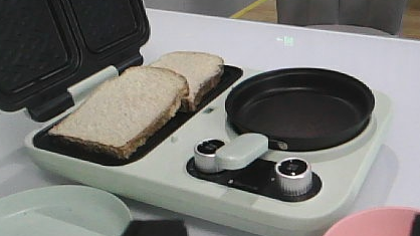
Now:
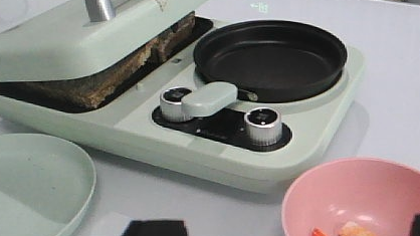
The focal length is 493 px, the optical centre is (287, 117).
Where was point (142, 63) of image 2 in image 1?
[172, 115]
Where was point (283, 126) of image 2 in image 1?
[313, 175]
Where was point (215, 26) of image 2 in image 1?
[245, 74]
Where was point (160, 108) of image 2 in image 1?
[193, 160]
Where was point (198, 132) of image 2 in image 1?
[230, 182]
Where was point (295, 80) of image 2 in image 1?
[324, 127]
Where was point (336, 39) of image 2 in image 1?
[363, 86]
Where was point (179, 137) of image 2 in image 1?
[212, 188]
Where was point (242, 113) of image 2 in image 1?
[273, 163]
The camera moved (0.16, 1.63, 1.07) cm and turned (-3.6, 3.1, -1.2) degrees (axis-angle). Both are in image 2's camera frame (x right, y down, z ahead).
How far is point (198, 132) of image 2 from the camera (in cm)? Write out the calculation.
In image 1: (230, 182)
Lens distortion: small
Without the rotation = (230, 182) rotated by (3.6, -3.1, 1.2) degrees = (202, 150)
Disparity in y = 150 − 132 = 18 px
Pixels from centre = 150 − 117 = 33 px
Depth = (focal length × move down − pixels from centre × move ahead) ÷ disparity = (493 × 1.63 − 33 × 1.07) ÷ 18 = (803.59 − 35.31) ÷ 18 = 768.28 ÷ 18 = 42.7 cm
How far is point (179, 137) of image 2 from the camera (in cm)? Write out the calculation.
In image 1: (212, 188)
Lens distortion: small
Without the rotation = (212, 188) rotated by (3.6, -3.1, 1.2) degrees = (184, 155)
Disparity in y = 155 − 137 = 18 px
Pixels from centre = 155 − 117 = 38 px
Depth = (focal length × move down − pixels from centre × move ahead) ÷ disparity = (493 × 1.63 − 38 × 1.07) ÷ 18 = (803.59 − 40.66) ÷ 18 = 762.93 ÷ 18 = 42.4 cm
